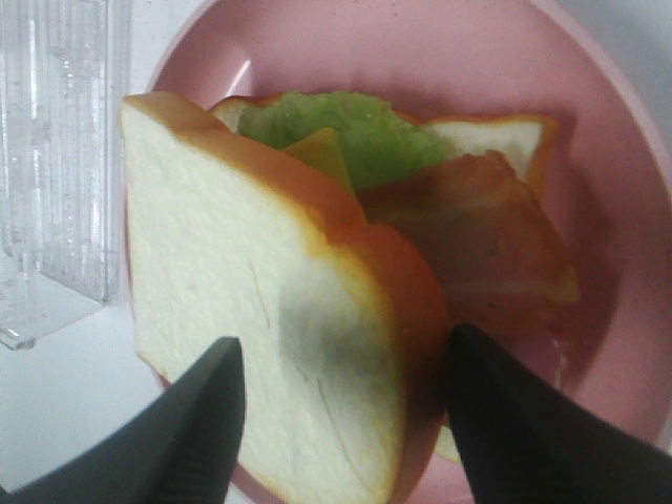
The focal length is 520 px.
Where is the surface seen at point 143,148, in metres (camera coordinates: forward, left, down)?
(0.146, 0.053, -0.023)

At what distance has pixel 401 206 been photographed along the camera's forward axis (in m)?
0.139

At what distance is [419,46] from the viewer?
0.165m

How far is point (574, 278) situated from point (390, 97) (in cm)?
8.3

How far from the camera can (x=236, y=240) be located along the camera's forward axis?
0.126m

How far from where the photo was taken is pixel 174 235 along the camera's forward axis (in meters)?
0.147

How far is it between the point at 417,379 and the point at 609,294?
72mm

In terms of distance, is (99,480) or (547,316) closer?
(99,480)

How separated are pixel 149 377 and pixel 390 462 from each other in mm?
213

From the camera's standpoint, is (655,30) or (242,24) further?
(242,24)

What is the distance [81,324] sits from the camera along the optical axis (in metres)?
0.315

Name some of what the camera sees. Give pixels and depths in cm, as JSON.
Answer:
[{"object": "thin yellow cheese slice", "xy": [320, 159], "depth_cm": 14.9}]

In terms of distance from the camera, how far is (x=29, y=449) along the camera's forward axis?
383 mm

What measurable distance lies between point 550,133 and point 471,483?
8.7cm

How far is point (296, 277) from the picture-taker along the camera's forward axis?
114mm

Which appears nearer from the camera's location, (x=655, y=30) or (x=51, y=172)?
(x=655, y=30)

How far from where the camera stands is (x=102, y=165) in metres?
0.273

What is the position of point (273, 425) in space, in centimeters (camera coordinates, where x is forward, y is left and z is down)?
(13.5, 1.6, 4.9)
